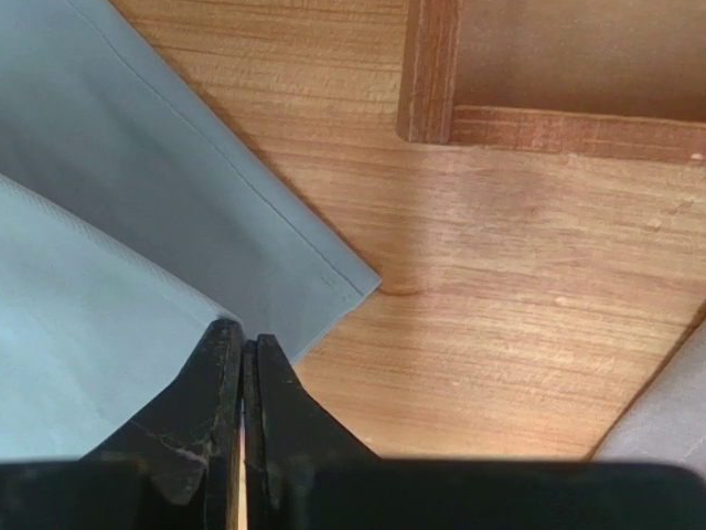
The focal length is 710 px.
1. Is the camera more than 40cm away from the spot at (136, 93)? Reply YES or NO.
NO
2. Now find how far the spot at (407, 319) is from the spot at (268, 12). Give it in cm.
about 7.6cm
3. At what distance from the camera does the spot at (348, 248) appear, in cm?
about 16.6cm
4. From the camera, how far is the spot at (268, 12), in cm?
about 15.7cm
